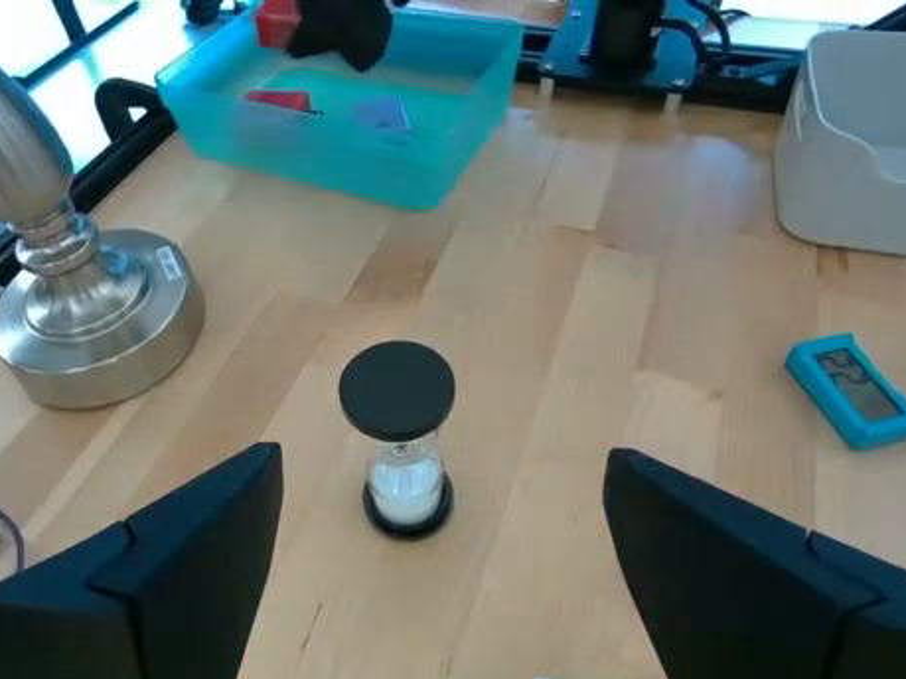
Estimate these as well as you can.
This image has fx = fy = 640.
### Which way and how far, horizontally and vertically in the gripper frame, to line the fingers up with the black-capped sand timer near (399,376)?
left 0.3 centimetres, down 3.8 centimetres

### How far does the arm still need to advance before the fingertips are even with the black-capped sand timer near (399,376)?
14.3 centimetres

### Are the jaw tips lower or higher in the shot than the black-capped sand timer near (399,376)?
lower

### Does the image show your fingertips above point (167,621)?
yes

